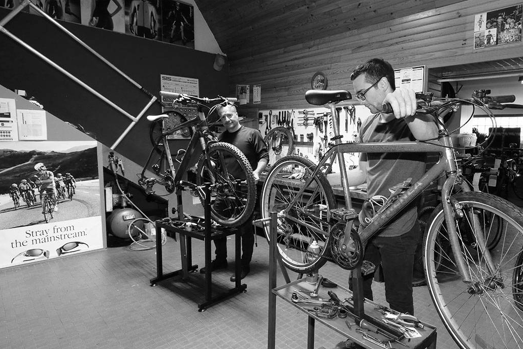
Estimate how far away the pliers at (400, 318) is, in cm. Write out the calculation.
Edge pixels: (375, 308), (426, 325)
Real size across the view: about 22.7 cm
Size in pixels = sqrt((426 - 375)^2 + (325 - 308)^2) = 54 px
Focal length: about 350 px
Depth = focal length * real size / size in pixels = 350 * 22.7 / 54 = 147.1 cm
